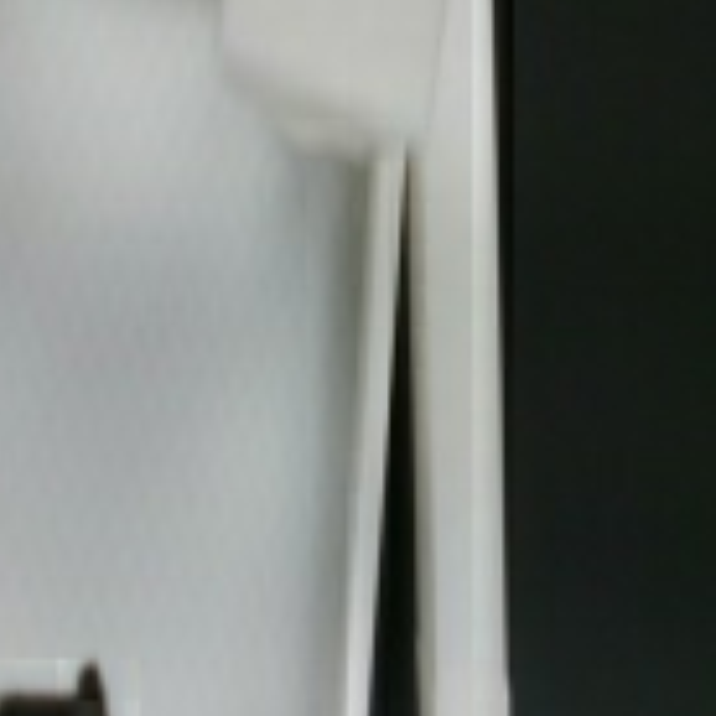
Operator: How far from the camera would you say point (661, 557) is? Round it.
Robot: Roughly 25 centimeters
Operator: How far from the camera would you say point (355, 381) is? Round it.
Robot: Roughly 24 centimeters
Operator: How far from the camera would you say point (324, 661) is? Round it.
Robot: Roughly 24 centimeters
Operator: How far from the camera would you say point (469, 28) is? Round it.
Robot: Roughly 21 centimeters
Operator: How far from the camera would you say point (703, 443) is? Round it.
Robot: Roughly 25 centimeters
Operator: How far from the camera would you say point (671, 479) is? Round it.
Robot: Roughly 25 centimeters
